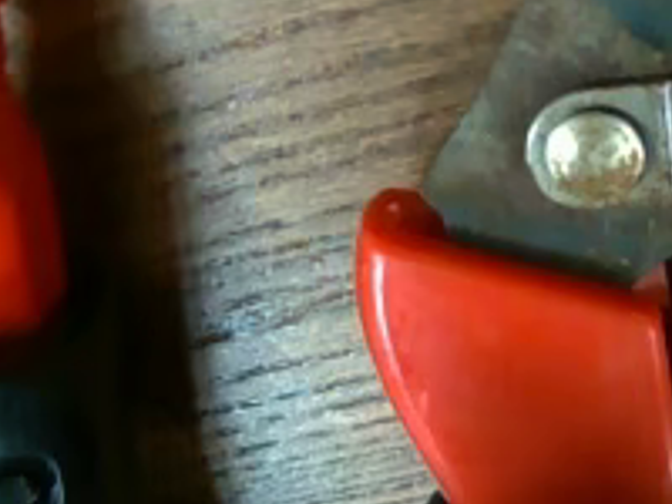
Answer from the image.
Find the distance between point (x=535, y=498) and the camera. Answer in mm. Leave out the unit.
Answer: 76
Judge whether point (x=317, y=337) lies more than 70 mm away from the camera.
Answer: Yep.
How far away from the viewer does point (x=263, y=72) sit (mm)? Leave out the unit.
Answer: 80
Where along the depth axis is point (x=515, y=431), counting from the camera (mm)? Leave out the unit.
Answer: 74
